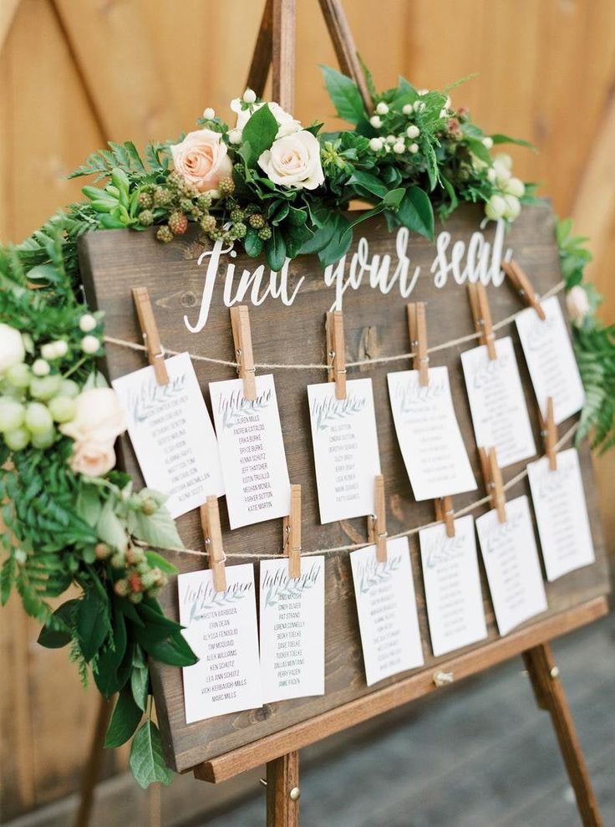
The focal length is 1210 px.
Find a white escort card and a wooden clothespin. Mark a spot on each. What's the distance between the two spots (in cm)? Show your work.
White escort card: at (171, 433), depth ≈ 97.4 cm
Wooden clothespin: at (150, 333), depth ≈ 95.9 cm
Offset across the image ≈ 8.1 cm
Depth offset = 97.4 - 95.9 = 1.5 cm
Straight-line distance = √(offset across the image² + depth offset²) = √(8.1² + 1.5²) = 8.2 cm
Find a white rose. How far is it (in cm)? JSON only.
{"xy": [294, 161], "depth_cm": 100.0}
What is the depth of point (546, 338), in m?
1.30
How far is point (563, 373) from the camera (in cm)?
131.6
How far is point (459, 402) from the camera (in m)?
1.21
